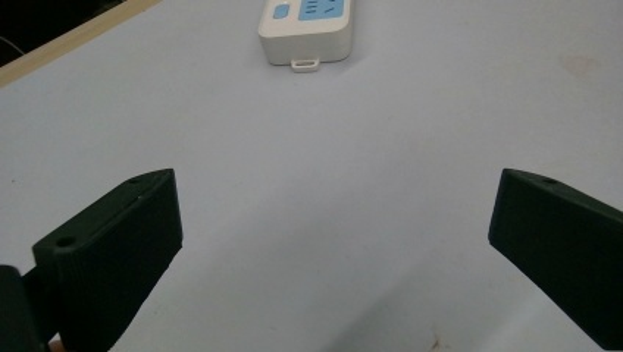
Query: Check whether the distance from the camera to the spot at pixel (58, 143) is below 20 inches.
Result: yes
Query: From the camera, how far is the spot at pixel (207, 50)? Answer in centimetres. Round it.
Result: around 29 centimetres
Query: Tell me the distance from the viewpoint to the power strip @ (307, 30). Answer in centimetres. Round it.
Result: around 23 centimetres
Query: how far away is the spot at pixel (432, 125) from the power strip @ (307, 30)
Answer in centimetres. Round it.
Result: around 11 centimetres
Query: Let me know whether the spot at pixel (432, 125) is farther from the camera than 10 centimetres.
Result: yes
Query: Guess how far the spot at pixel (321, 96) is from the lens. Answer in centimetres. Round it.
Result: around 24 centimetres
